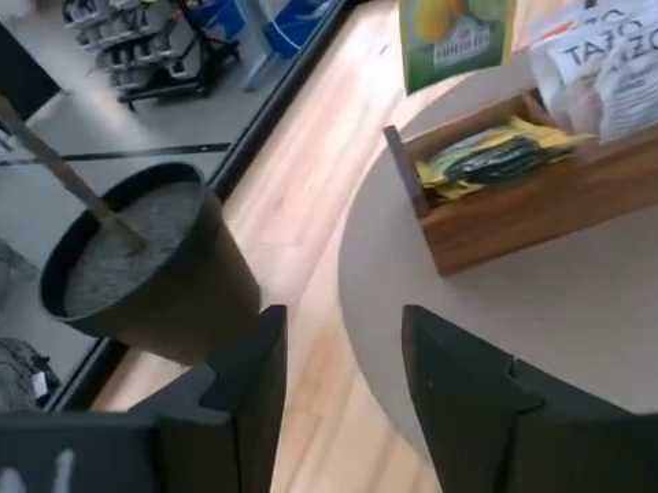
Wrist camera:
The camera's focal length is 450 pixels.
Q: Compute the depth of pixel (335, 358) in camera coordinates. Use centimetres. Roughly is fine. Just the number.
A: 26
Q: What's the difference between how far pixel (251, 185) is and how far pixel (82, 196) is from the camera? Use centimetres. Roughly is fine. Just the number.
A: 18
Q: Where along the depth axis is pixel (488, 80), counting from the camera? Use centimetres. Roughly is fine. Just the number.
A: 36
Q: dist pixel (521, 310) to pixel (335, 358)? Use centimetres. Roughly is fine. Just the number.
A: 11
Q: Find the depth of pixel (617, 273). Use centimetres. Roughly is fine. Just the number.
A: 23
Q: How far is pixel (521, 310) from where the picture was taken? Use centimetres. Roughly is fine. Just the number.
A: 23
Q: Tell me how far into the scene pixel (499, 103) sits, measured from the camera. Use centimetres. Roughly is fine. Just the number.
A: 26
